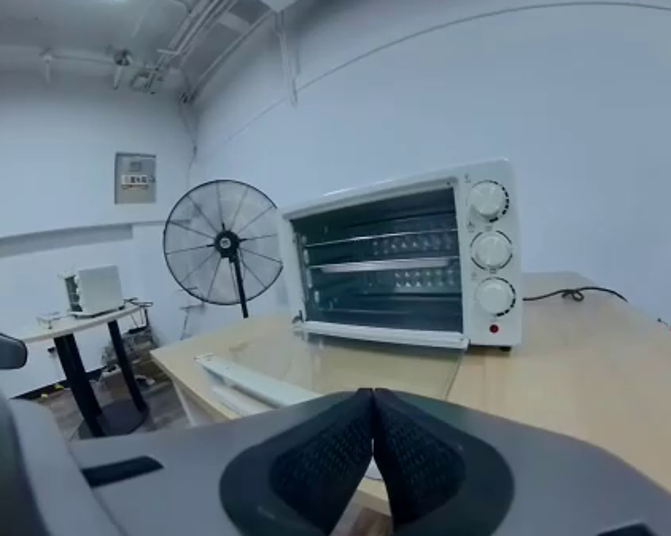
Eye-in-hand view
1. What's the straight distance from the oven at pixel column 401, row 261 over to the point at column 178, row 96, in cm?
363.2 cm.
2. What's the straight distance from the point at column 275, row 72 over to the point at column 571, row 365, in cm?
249.5 cm.
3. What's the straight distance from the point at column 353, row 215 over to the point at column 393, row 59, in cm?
136.8 cm.
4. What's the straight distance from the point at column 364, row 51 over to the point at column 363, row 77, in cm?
20.0 cm.
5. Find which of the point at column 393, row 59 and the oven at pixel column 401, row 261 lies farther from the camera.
The point at column 393, row 59.
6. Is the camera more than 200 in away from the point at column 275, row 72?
No.
